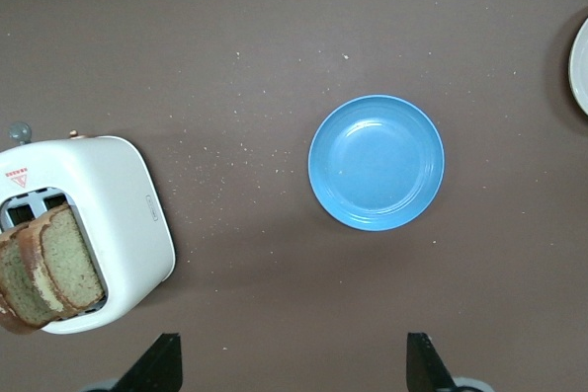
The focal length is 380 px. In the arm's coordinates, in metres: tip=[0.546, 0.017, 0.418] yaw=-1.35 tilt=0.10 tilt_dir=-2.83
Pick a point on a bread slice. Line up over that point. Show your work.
Bread slice: pixel (55, 257)
Going straight down, the gripper lands at: (310, 184)
Error right in the picture: about -0.249 m
Error up in the picture: about -0.032 m
Picture right, in the arm's axes = (cos(yaw), sin(yaw)) = (cos(-1.35), sin(-1.35)) = (0.219, -0.976)
Picture up, in the arm's axes = (-sin(yaw), cos(yaw)) = (0.976, 0.219)
Move = error right * picture right + error up * picture up = -0.249 * (0.219, -0.976) + (-0.032) * (0.976, 0.219) = (-0.086, 0.236) m
New position = tip + move = (0.546, 0.017) + (-0.086, 0.236) = (0.460, 0.253) m
Length of the move = sqrt((-0.086)^2 + 0.236^2) = 0.251 m
Lined up already (within 0.02 m)? 0.251 >= 0.02, so no
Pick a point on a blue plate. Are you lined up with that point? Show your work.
Blue plate: pixel (377, 150)
Going straight down, the gripper lands at: (310, 184)
Error right in the picture: about 0.100 m
Error up in the picture: about 0.050 m
Picture right, in the arm's axes = (cos(yaw), sin(yaw)) = (cos(-1.35), sin(-1.35)) = (0.219, -0.976)
Picture up, in the arm's axes = (-sin(yaw), cos(yaw)) = (0.976, 0.219)
Move = error right * picture right + error up * picture up = 0.100 * (0.219, -0.976) + 0.050 * (0.976, 0.219) = (0.071, -0.087) m
New position = tip + move = (0.546, 0.017) + (0.071, -0.087) = (0.617, -0.070) m
Length of the move = sqrt(0.071^2 + (-0.087)^2) = 0.112 m
Lined up (within 0.02 m)? 0.112 >= 0.02, so no
